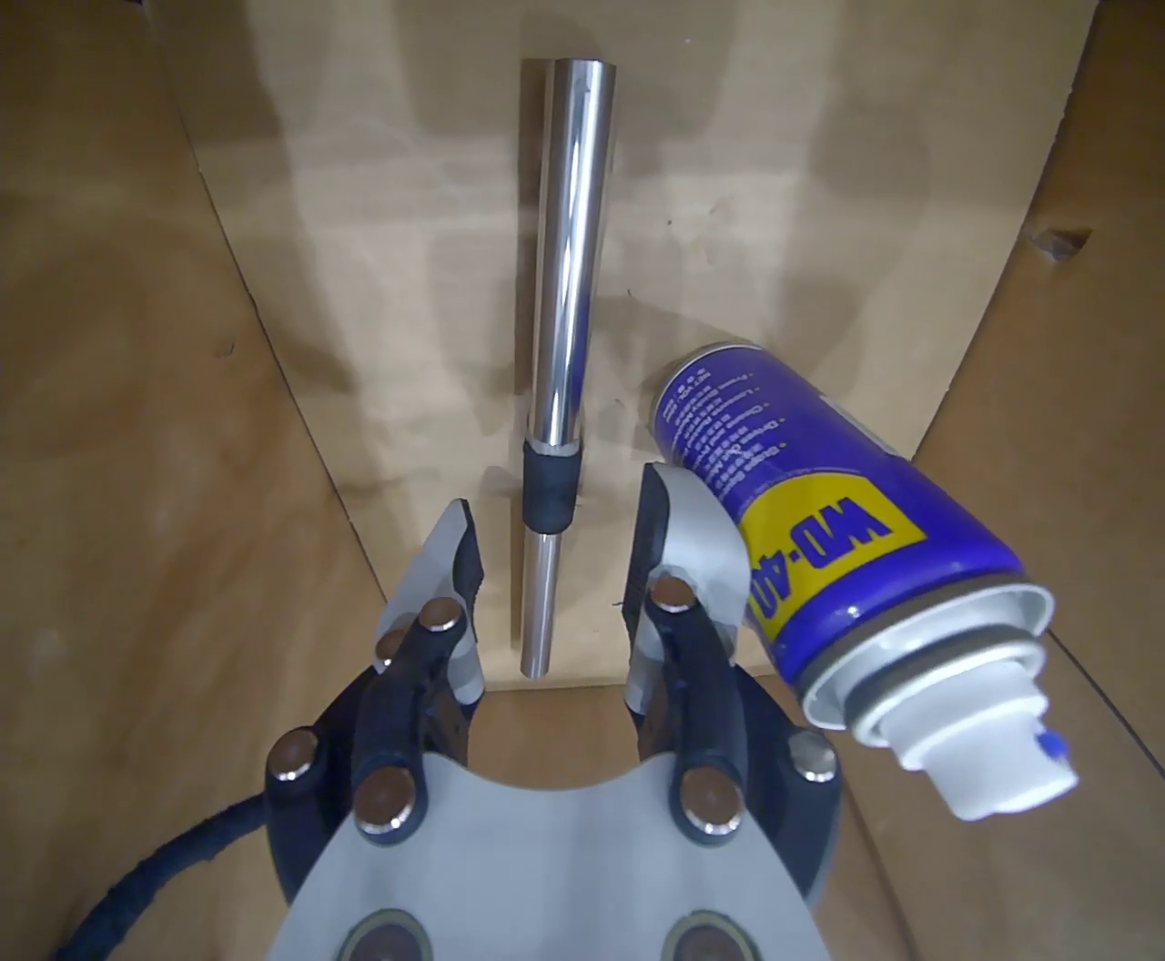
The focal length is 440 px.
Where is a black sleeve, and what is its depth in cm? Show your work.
Position in the image: (552, 477)
Edge pixels: (523, 486), (576, 494)
Span in the image = √((576 - 523)² + (494 - 486)²) = 54 px
True span ≈ 1.8 cm
Distance from the camera = focal length × true span / span in the image = 440 × 1.8 / 54 = 14.7 cm
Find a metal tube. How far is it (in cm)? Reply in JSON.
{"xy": [574, 273], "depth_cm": 10.5}
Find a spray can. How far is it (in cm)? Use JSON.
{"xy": [819, 530], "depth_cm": 8.3}
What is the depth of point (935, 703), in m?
0.064
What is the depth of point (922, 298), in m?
0.124
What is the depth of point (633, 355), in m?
0.137
